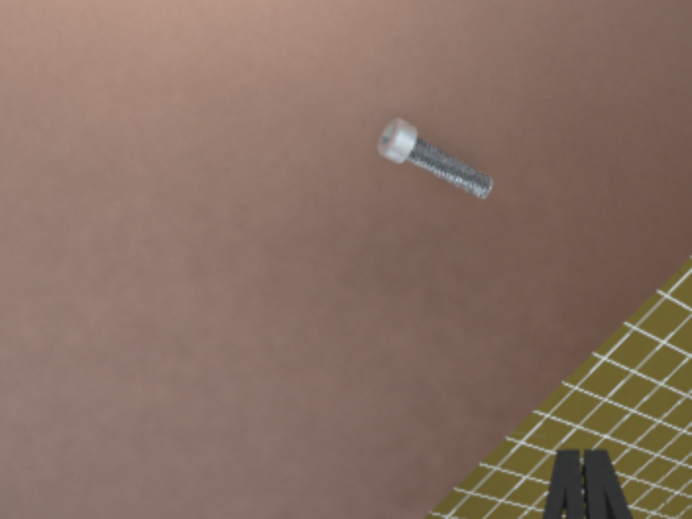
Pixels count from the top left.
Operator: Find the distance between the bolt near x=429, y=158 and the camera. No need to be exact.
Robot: 13 centimetres
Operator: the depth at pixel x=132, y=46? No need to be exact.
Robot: 13 centimetres
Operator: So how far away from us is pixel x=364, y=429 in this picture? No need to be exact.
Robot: 19 centimetres
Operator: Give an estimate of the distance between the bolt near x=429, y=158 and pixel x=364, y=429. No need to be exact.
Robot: 8 centimetres
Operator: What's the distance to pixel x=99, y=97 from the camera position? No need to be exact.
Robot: 13 centimetres
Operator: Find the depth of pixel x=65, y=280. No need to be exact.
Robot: 15 centimetres
